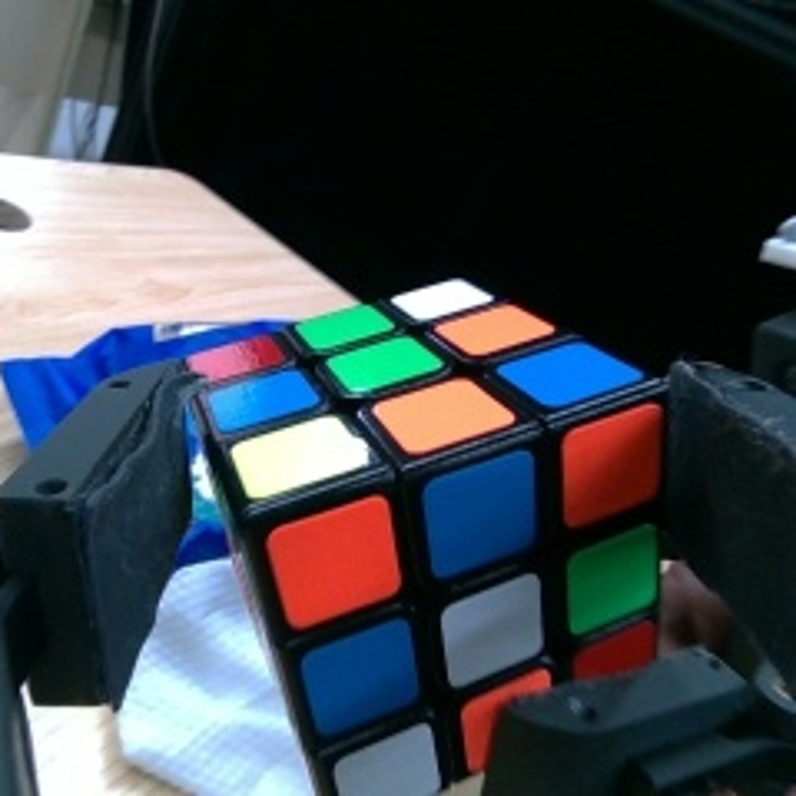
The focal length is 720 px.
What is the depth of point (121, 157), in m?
1.470
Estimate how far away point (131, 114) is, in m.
1.421
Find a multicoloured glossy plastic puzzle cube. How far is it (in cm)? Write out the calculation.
Pixel: (436, 439)
Endpoints: (249, 593), (660, 465)
Apparent size = √((660 - 249)² + (593 - 465)²) = 430 px
Actual size ≈ 5.5 cm
Distance from the camera = focal length × actual size / apparent size = 720 × 5.5 / 430 = 9.2 cm
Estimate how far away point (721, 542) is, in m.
0.085
